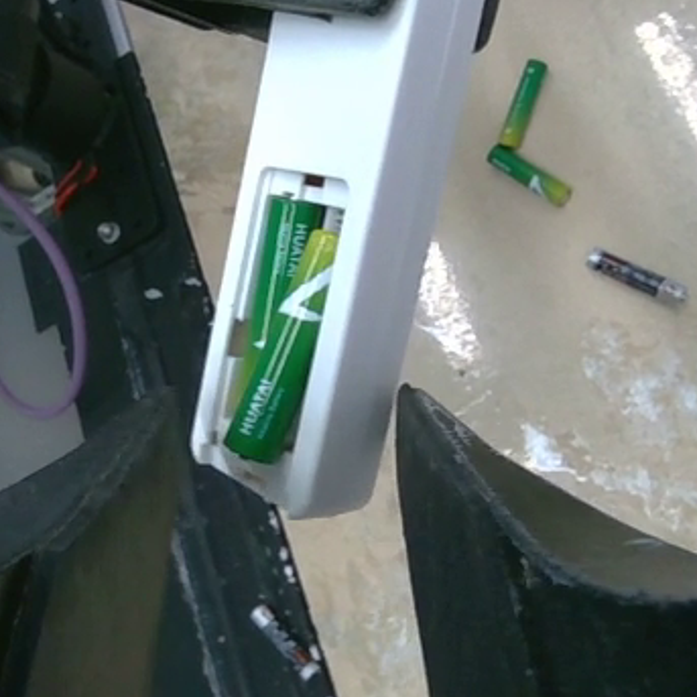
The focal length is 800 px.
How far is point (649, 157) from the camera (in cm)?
35.7
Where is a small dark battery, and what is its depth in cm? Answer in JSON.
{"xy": [622, 271], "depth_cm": 34.8}
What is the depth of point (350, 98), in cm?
13.6
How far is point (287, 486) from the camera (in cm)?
14.1
